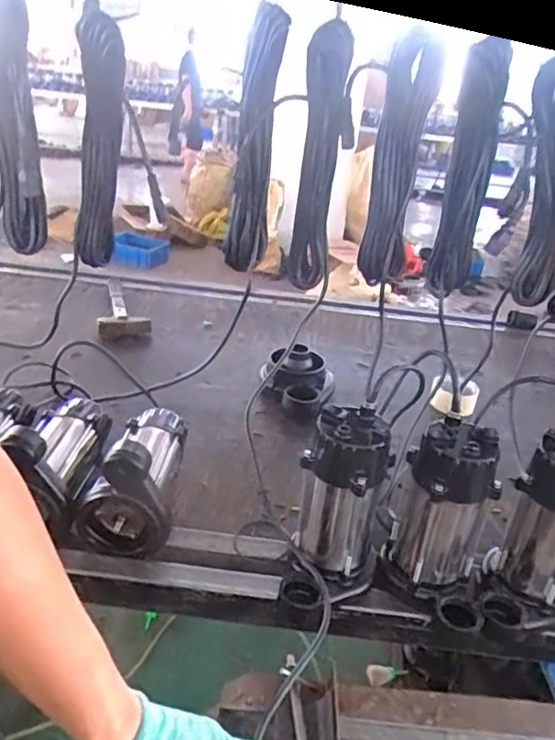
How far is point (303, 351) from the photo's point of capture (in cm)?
116.7

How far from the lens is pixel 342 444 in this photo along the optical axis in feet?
2.16

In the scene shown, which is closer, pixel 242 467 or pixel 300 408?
pixel 242 467

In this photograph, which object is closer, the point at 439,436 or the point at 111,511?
the point at 439,436

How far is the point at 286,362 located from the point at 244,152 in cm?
46.8

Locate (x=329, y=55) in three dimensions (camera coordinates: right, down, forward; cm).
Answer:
(5.8, -35.4, 66.0)

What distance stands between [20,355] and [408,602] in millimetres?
853

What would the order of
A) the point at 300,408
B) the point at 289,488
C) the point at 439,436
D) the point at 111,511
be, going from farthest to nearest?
1. the point at 300,408
2. the point at 289,488
3. the point at 111,511
4. the point at 439,436

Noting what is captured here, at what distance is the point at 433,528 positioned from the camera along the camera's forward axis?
2.279 feet

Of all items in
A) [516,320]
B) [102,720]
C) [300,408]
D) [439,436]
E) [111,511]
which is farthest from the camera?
[516,320]

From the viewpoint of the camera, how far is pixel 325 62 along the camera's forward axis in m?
0.66

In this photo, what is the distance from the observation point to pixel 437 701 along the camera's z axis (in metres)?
0.64

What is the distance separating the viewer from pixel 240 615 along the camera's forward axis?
74.6 centimetres

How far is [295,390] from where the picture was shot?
1.12m

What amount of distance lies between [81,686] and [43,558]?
0.306ft

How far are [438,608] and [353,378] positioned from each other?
658mm

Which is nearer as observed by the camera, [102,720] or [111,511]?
[102,720]

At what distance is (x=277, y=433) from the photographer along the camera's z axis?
1.06m

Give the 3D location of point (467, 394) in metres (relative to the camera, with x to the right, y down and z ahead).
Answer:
(0.378, 0.048, 1.166)

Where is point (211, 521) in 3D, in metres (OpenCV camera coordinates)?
(-0.097, 0.221, 0.853)

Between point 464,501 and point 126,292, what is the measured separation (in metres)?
1.09

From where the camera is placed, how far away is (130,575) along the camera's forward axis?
2.438ft

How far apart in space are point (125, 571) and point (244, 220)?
50.1 centimetres
